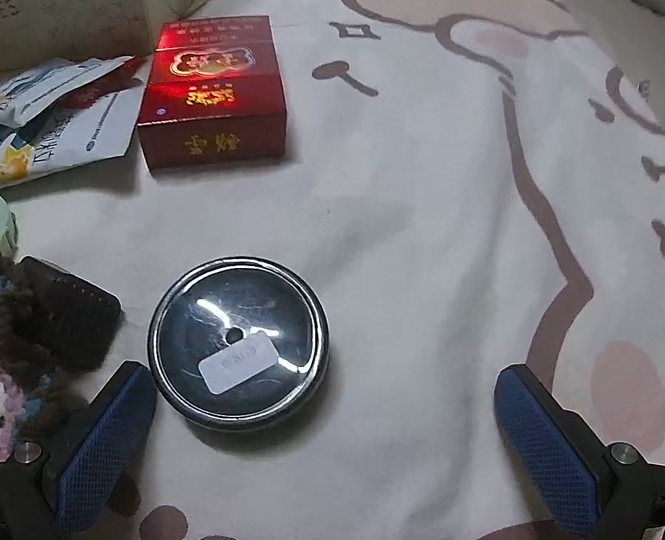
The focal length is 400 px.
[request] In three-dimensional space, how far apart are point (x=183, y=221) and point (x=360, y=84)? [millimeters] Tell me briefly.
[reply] ~110 millimeters
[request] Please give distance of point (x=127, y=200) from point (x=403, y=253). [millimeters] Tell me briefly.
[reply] Close to 101 millimeters.
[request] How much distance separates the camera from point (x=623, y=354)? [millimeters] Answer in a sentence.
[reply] It's 117 millimeters away.
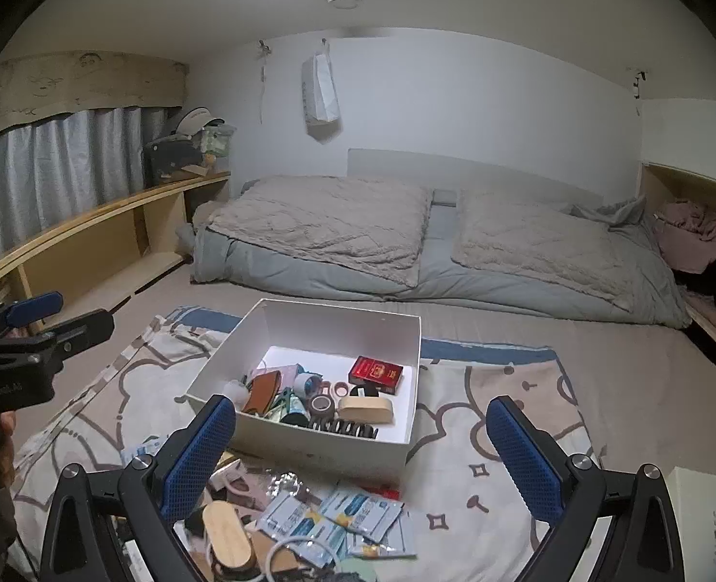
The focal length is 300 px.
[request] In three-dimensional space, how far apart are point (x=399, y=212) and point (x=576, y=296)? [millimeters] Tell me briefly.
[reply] ~632 millimeters
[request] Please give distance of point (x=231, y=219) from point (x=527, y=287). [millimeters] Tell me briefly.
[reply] Close to 935 millimeters.
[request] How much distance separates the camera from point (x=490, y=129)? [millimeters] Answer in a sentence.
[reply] It's 978 millimeters away.
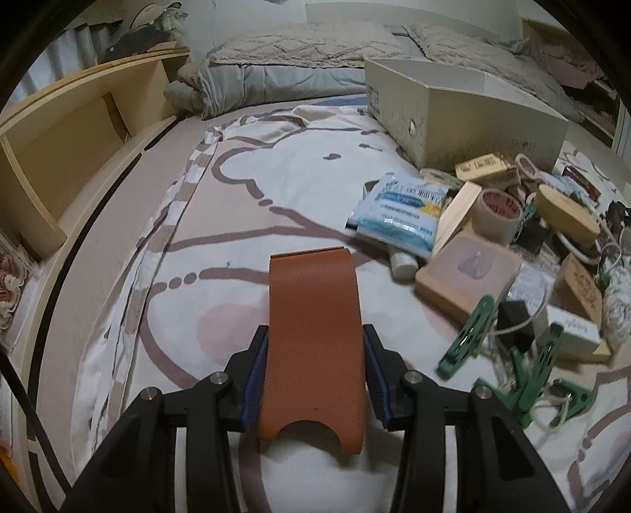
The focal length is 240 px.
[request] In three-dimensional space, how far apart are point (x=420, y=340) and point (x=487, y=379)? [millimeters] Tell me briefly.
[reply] ~54 millimeters
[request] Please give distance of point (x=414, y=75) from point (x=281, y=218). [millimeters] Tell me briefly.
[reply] Close to 440 millimeters.
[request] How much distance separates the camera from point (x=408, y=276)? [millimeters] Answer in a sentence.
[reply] It's 165 millimeters away.
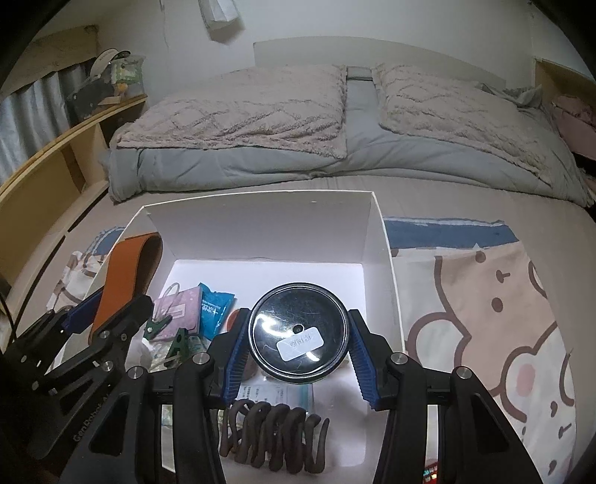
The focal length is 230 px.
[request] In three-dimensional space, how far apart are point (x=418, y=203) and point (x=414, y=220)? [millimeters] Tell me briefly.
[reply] ~84 millimeters
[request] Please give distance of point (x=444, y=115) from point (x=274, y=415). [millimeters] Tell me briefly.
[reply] Close to 719 millimeters.
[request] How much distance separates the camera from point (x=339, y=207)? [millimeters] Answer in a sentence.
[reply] It's 244 millimeters away.
